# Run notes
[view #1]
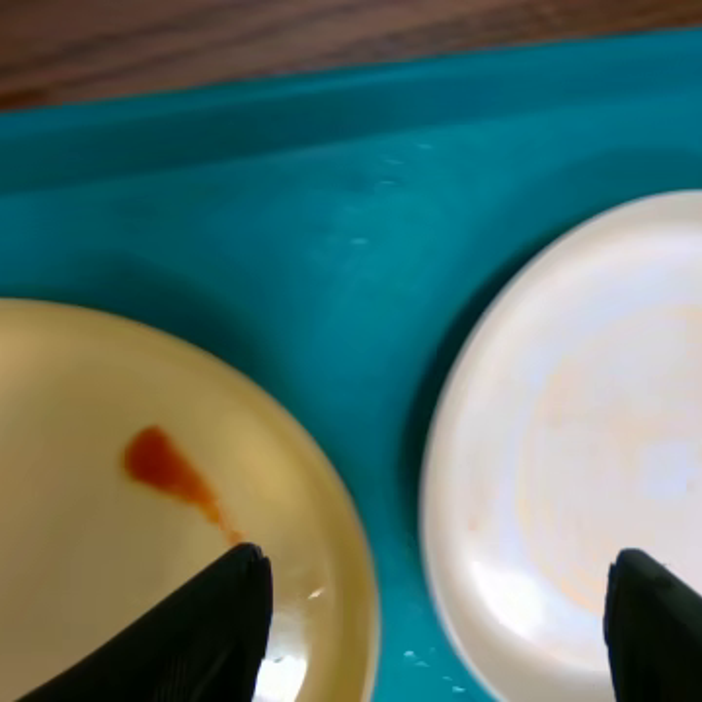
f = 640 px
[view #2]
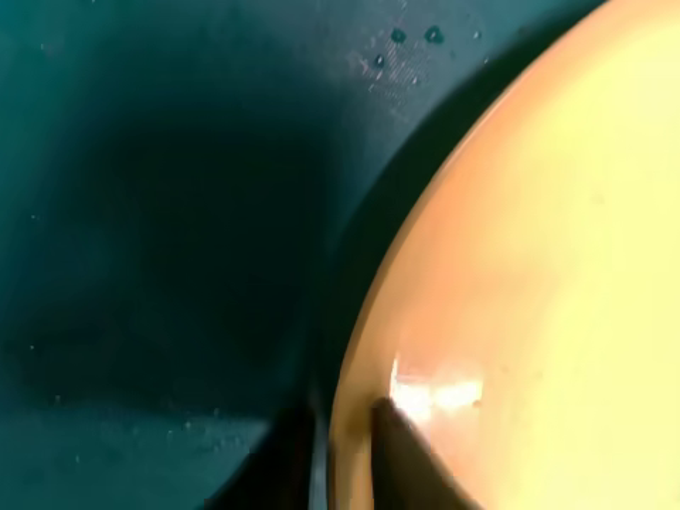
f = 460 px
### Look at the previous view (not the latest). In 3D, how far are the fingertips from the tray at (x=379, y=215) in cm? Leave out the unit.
12.5

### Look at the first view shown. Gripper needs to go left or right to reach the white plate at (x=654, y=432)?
right

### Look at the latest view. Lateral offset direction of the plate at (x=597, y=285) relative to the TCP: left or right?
right

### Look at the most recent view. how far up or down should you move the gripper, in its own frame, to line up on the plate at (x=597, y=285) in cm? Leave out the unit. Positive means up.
2.2

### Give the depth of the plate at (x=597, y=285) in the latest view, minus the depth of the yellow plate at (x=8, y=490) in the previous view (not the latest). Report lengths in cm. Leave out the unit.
-6.9

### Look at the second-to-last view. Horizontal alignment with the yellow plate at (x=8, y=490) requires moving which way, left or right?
left

